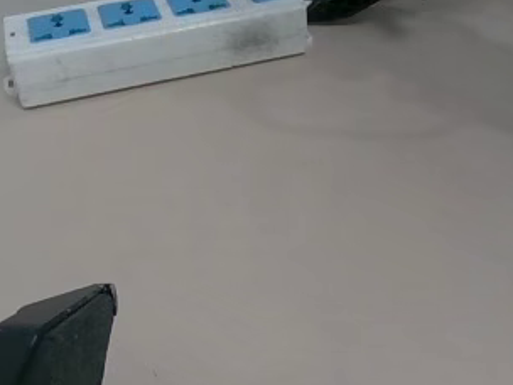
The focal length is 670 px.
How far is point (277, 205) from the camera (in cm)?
30.6
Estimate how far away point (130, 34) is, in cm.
36.2
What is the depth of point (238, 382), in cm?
24.1
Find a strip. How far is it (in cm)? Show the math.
Position in the image: (157, 27)
Endpoints: (7, 64), (305, 10)
Apparent size = √((305 - 7)² + (64 - 10)²) = 303 px
Actual size ≈ 16.8 cm
Distance from the camera = focal length · actual size / apparent size = 670 · 16.8 / 303 = 37.1 cm
